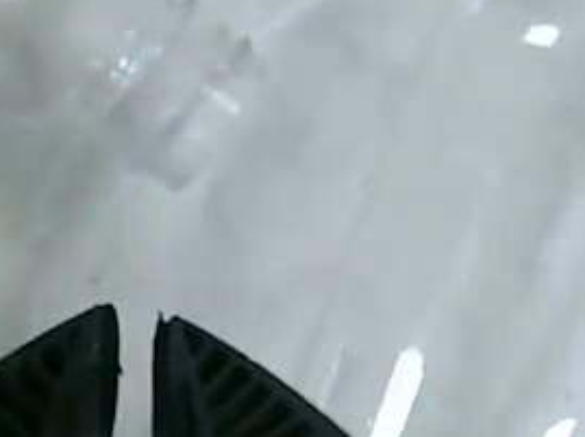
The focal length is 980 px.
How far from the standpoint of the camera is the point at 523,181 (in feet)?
0.481

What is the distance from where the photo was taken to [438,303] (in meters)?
0.146

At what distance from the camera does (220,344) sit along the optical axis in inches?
5.04

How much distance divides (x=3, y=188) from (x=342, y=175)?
48mm

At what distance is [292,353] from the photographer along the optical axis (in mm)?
143

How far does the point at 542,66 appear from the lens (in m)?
0.145

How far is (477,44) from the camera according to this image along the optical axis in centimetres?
14.3

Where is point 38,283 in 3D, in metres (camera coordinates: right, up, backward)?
(-0.036, -0.009, -0.135)

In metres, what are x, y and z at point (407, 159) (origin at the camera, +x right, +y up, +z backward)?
(0.016, 0.008, -0.143)

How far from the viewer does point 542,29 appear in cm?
14.5

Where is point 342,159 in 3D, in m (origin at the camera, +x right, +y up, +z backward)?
(0.007, 0.008, -0.141)

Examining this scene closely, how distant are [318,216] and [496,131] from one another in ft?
0.093

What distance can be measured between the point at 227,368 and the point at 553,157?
0.058 metres

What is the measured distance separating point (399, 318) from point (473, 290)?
12 millimetres

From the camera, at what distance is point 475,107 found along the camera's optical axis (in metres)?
0.144

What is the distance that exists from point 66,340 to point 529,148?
7.1 centimetres

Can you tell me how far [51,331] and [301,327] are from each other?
0.037m

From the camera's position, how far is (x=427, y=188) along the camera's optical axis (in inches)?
5.67
